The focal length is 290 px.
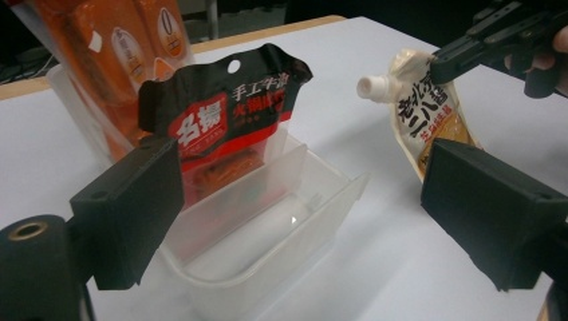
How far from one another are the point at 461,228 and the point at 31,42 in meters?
2.33

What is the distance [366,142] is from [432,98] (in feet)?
0.32

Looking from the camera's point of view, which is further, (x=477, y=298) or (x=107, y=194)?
(x=477, y=298)

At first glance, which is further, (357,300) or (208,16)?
(208,16)

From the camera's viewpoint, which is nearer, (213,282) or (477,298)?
(213,282)

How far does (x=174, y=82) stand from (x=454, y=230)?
12.2 centimetres

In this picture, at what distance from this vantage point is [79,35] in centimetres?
14.5

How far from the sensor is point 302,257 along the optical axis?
0.20 metres

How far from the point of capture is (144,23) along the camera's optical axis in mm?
204

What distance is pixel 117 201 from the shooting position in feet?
0.20

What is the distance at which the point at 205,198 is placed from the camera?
189 millimetres

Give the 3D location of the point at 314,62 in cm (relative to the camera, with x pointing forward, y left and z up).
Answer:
(49.0, -5.1, 16.6)

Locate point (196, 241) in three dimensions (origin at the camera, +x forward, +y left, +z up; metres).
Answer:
(0.210, 0.064, -0.059)

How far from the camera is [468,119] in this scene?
408 millimetres

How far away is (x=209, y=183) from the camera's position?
198mm

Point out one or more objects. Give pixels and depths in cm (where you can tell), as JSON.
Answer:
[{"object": "sauce pouch", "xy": [429, 114], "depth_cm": 26.5}, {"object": "black-and-red packet", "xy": [224, 110], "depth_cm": 17.1}, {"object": "clear bin", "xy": [268, 228]}]

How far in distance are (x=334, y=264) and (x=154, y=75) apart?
19.9 cm

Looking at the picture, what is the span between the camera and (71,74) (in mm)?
148
